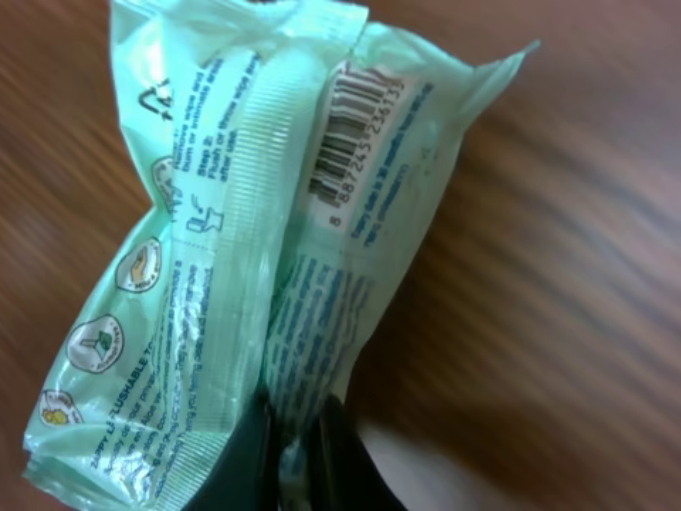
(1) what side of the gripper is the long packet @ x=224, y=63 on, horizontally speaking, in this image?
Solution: left
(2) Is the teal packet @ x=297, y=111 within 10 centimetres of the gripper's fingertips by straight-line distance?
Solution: yes
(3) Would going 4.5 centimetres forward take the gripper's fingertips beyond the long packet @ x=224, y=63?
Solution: yes
